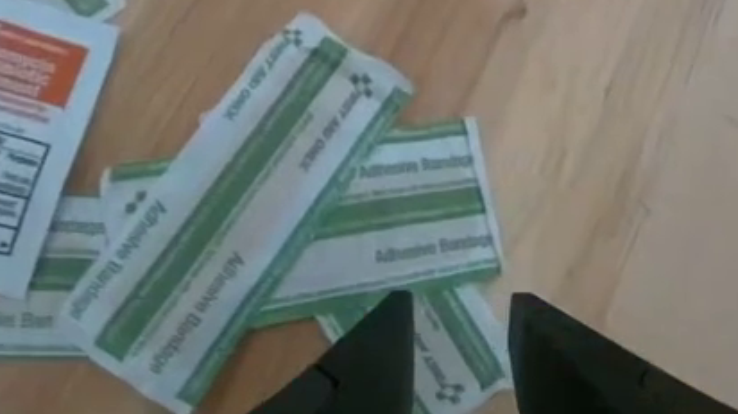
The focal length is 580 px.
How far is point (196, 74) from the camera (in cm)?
13.2
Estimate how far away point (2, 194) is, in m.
0.119
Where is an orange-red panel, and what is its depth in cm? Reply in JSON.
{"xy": [20, 65], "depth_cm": 12.4}
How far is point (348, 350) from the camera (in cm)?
7.9
